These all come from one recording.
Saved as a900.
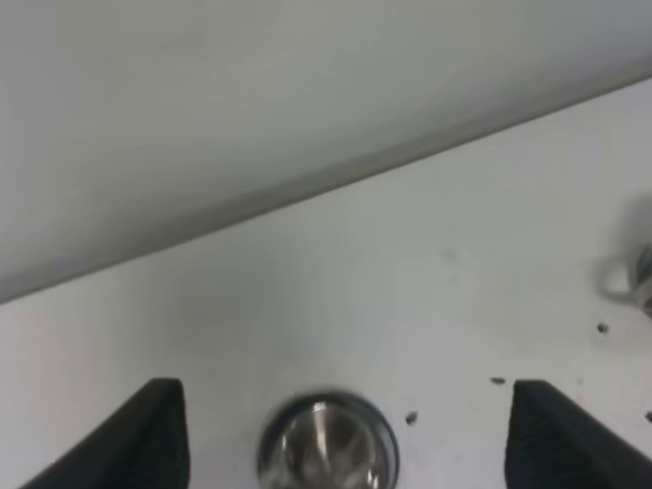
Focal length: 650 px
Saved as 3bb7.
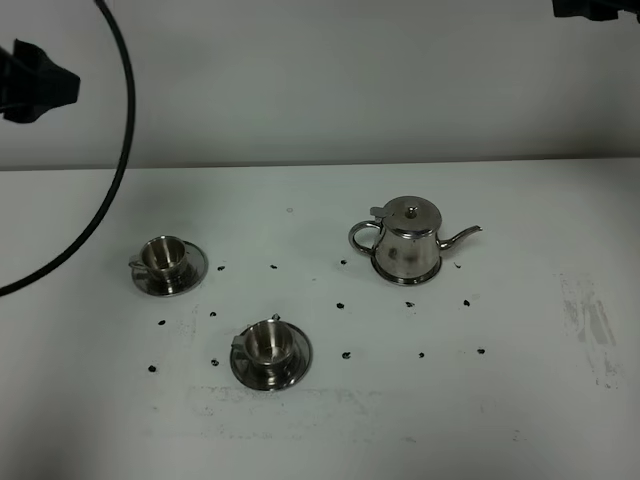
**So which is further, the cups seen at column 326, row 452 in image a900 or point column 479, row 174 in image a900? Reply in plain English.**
Comparing the cups seen at column 326, row 452 in image a900 with point column 479, row 174 in image a900, the object at greater depth is point column 479, row 174 in image a900.

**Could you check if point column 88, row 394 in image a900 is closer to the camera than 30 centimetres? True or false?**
False.

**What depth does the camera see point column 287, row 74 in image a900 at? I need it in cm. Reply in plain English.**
The depth at point column 287, row 74 in image a900 is 49.6 centimetres.

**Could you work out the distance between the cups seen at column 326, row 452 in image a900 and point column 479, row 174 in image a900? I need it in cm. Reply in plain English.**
Straight-line distance, the cups seen at column 326, row 452 in image a900 to point column 479, row 174 in image a900: 27.7 centimetres.

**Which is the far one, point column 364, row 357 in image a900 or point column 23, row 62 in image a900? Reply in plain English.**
From the camera's viewpoint, the farther of point column 364, row 357 in image a900 and point column 23, row 62 in image a900 is point column 364, row 357 in image a900.

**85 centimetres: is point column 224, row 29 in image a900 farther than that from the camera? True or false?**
False.

